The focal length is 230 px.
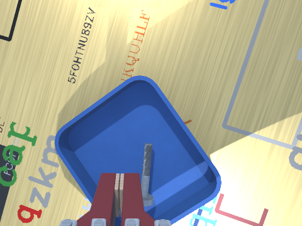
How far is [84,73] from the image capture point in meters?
0.18

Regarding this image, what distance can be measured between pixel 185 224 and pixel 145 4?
173 mm

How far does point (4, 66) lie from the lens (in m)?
0.18

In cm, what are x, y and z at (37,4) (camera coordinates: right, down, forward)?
(-9.2, -8.8, 17.9)

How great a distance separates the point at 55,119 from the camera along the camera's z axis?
0.596 feet

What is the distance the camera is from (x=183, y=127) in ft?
0.51

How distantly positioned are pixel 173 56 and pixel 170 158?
0.08 meters

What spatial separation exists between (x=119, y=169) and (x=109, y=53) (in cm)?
9.2

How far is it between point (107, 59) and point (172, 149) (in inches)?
3.37

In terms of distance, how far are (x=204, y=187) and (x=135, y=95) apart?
3.40 inches

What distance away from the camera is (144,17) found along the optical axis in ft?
0.58

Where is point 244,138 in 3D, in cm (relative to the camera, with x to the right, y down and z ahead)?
(6.9, 1.9, 17.5)

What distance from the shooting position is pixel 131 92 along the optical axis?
0.17 meters

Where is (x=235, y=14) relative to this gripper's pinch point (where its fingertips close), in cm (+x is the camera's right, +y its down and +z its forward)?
(8.1, -12.0, 2.4)

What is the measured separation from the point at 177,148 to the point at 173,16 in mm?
99

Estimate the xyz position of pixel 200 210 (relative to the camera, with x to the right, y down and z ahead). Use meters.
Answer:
(0.038, 0.075, 0.179)

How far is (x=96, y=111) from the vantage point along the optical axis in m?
0.18

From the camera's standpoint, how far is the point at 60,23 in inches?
7.04

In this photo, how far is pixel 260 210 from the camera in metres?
0.18

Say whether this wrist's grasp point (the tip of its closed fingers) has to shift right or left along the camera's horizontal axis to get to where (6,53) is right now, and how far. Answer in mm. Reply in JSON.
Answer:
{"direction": "left", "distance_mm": 100}
